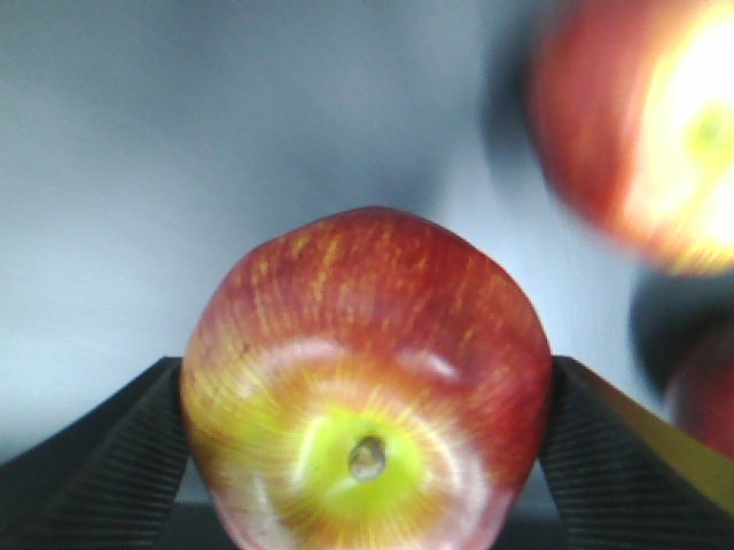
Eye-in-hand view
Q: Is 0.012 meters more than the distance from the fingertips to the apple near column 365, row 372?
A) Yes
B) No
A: B
